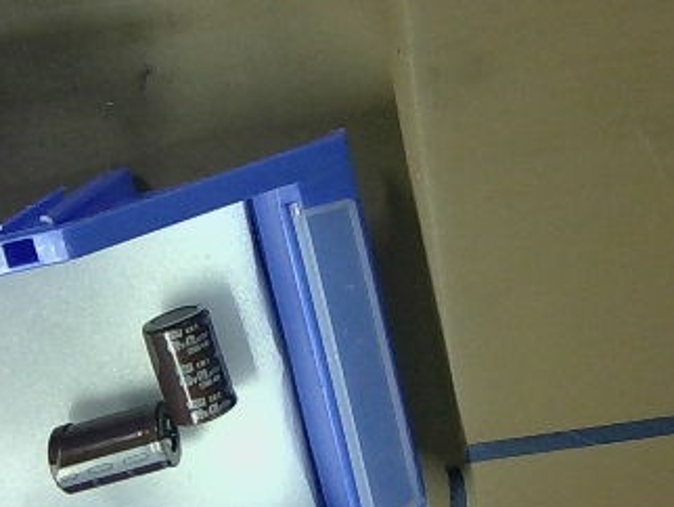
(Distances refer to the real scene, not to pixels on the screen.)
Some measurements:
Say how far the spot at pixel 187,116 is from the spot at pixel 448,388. 0.183 m.
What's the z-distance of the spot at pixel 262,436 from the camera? 0.460 m.
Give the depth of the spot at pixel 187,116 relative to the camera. 0.450 m.
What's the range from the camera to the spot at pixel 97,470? 0.436 m.
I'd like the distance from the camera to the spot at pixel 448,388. 0.481 m.
